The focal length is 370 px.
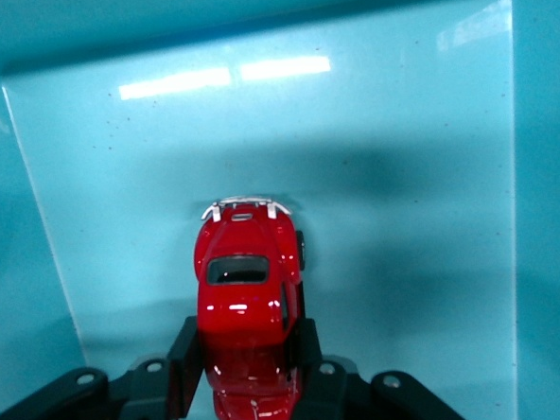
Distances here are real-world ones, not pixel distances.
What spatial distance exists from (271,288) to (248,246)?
0.019 meters

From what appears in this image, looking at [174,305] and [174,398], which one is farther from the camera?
[174,305]

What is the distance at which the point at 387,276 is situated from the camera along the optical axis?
176mm

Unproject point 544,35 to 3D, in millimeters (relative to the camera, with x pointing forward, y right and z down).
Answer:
(133, 97, -64)

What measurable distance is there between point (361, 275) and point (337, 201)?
1.51 inches

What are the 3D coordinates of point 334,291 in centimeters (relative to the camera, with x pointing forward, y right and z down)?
(17.9, 2.6, 4.0)

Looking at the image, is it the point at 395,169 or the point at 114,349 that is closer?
the point at 395,169

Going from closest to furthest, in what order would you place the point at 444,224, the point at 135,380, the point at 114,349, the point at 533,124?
the point at 135,380 < the point at 533,124 < the point at 444,224 < the point at 114,349

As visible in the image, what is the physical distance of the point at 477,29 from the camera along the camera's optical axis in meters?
0.149

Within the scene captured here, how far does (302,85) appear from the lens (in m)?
0.157

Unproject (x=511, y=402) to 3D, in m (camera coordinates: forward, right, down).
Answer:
(0.188, 0.119, 0.099)

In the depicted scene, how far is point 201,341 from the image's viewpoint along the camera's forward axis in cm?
14.0

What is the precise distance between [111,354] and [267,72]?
0.162 m

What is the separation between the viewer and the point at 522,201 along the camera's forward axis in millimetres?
160

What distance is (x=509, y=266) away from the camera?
0.564 ft

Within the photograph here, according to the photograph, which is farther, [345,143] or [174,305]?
[174,305]

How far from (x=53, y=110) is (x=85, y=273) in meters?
0.079

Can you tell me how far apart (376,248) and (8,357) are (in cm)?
16.5

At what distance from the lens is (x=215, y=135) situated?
16.4 centimetres

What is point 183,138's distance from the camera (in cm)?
16.4

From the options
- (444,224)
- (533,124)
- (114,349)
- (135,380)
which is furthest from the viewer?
(114,349)

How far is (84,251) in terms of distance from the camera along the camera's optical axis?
0.178 m

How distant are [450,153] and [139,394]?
0.494 ft
